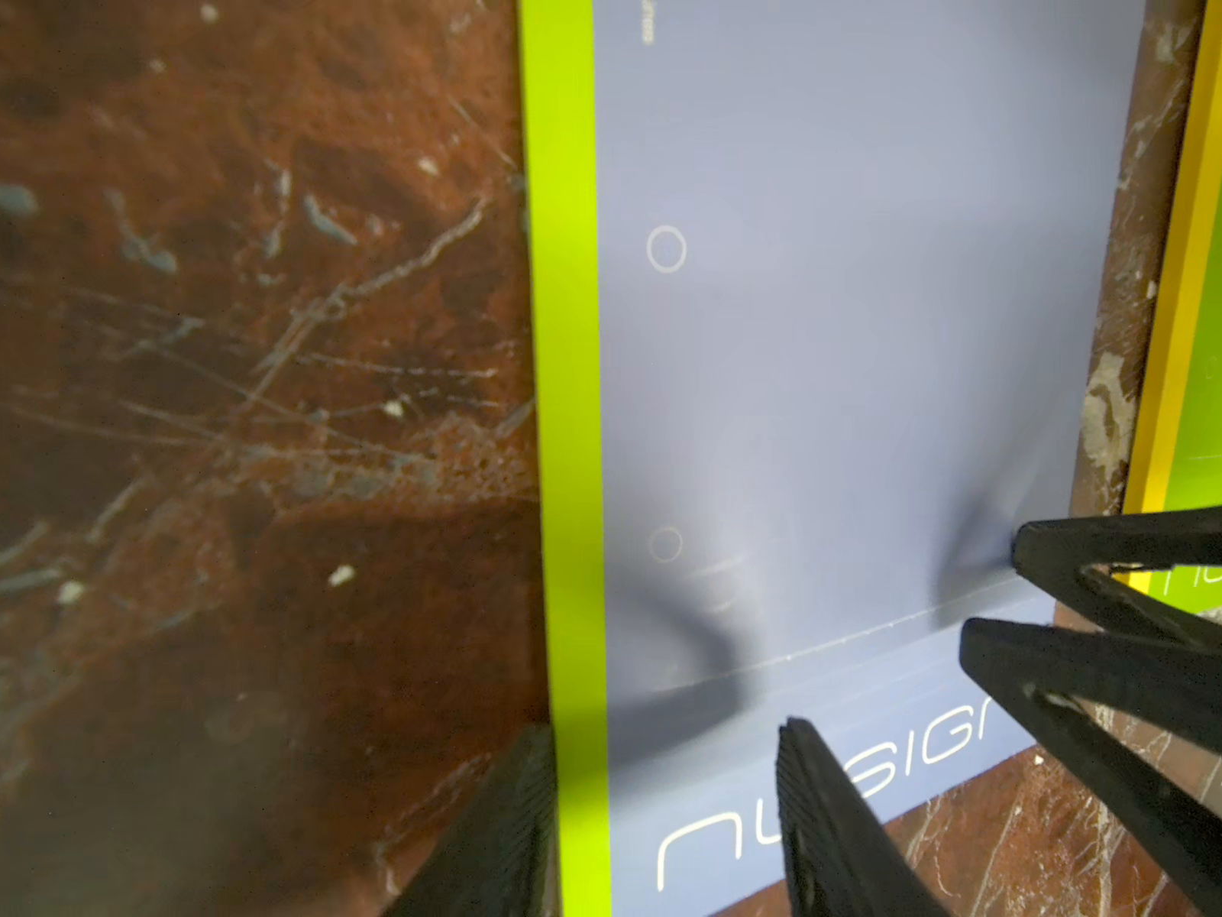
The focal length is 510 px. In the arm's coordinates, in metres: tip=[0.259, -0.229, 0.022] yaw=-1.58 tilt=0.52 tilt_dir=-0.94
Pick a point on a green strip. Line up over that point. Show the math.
Green strip: pixel (568, 399)
Going straight down, the gripper lands at: (651, 722)
Error right in the picture ~ -0.015 m
Error up in the picture ~ 0.061 m
Picture right, in the arm's axes = (cos(yaw), sin(yaw)) = (cos(-1.58), sin(-1.58)) = (-0.009, -1.000)
Picture up, in the arm's axes = (-sin(yaw), cos(yaw)) = (1.000, -0.009)
Move = error right * picture right + error up * picture up = -0.015 * (-0.009, -1.000) + 0.061 * (1.000, -0.009) = (0.061, 0.014) m
Target = tip + move = (0.259, -0.229) + (0.061, 0.014) = (0.320, -0.215) m
Length of the move = sqrt(0.061**2 + 0.014**2) = 0.063 m
Lined up before moving (within 0.02 m)? 0.063 >= 0.02, so no
